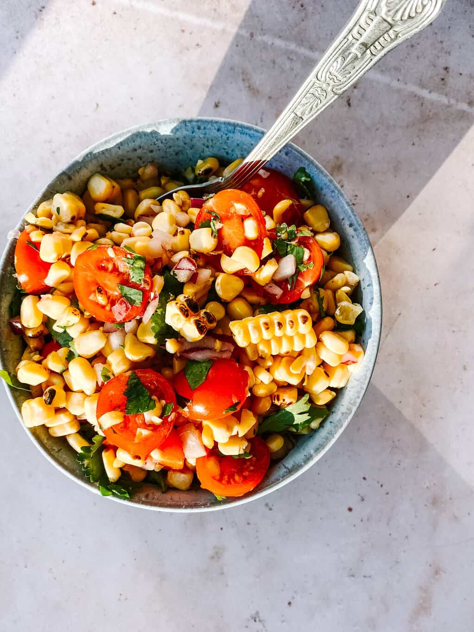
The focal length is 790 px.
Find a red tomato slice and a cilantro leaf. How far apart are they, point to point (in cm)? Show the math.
Red tomato slice: at (136, 421), depth ≈ 27.5 cm
Cilantro leaf: at (292, 416), depth ≈ 30.0 cm
Difference in the image plane ≈ 5.6 cm
Depth difference = 30.0 - 27.5 = 2.5 cm
Straight-line distance = √(difference in the image plane² + depth difference²) = √(5.6² + 2.5²) = 6.1 cm
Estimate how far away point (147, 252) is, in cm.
28.6
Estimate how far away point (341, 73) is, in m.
0.25
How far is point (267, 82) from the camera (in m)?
0.37
